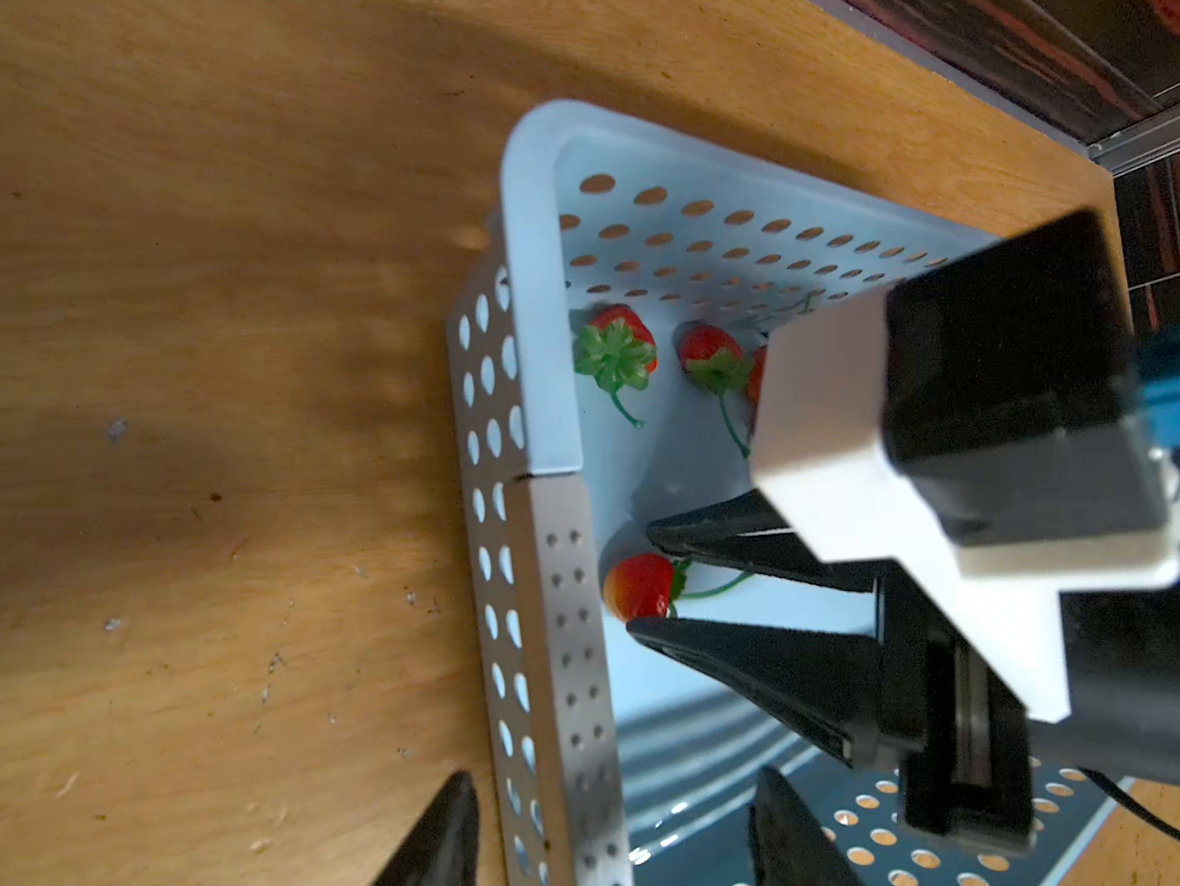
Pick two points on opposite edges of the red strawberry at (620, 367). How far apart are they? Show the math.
True size ≈ 2.5 cm
Edge pixels: (601, 389), (651, 335)
Size in the image = √((651 - 601)² + (389 - 335)²) = 74 px
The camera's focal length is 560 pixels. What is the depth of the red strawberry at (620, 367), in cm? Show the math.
Distance = focal length × true size / size in the image = 560 × 2.5 / 74 = 18.9 cm
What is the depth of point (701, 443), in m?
0.225
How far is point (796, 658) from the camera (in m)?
0.144
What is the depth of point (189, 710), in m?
0.132
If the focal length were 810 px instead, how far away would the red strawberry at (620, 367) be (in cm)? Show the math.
Distance = focal length × true size / size in the image = 810 × 2.5 / 74 = 27.4 cm
